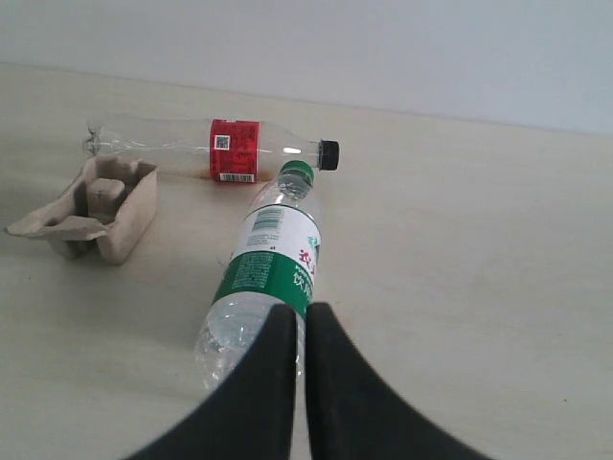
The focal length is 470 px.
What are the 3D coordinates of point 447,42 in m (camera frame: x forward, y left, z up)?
(0.600, -0.180, 0.213)

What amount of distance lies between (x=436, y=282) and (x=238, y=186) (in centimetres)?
21.9

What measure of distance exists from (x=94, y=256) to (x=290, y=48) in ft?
1.270

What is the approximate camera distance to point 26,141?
53.1 cm

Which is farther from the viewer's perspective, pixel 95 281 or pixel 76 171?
pixel 76 171

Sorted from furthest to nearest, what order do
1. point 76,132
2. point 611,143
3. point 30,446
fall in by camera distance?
point 611,143
point 76,132
point 30,446

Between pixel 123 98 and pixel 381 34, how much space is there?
0.354m

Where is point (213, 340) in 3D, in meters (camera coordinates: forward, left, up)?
(0.246, 0.048, -0.067)

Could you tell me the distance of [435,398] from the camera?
0.304 metres

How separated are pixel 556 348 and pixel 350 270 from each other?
160 millimetres

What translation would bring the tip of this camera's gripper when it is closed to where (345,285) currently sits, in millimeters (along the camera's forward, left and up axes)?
(261, -33, -28)

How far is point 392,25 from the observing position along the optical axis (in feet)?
1.957

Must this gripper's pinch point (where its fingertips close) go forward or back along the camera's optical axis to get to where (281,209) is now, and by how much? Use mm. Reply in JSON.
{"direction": "forward", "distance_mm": 212}

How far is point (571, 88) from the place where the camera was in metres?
0.615

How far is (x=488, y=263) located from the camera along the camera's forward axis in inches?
16.34

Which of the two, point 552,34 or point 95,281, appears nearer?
point 95,281

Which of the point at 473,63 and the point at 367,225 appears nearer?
the point at 367,225

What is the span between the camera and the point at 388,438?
0.064m

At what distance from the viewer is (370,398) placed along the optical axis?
7.6cm

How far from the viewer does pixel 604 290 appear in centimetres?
39.7

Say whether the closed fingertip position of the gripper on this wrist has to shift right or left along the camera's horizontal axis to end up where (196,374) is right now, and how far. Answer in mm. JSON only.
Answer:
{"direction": "left", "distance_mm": 69}

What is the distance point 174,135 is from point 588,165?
48.8 cm

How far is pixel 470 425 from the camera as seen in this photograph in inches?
11.46

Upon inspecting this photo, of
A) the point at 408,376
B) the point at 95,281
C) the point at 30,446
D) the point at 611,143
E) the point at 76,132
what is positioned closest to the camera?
the point at 30,446

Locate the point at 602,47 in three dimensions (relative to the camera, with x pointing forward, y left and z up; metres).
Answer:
(0.578, -0.361, 0.199)

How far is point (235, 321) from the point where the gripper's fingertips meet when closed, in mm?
133

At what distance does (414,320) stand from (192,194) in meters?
0.245
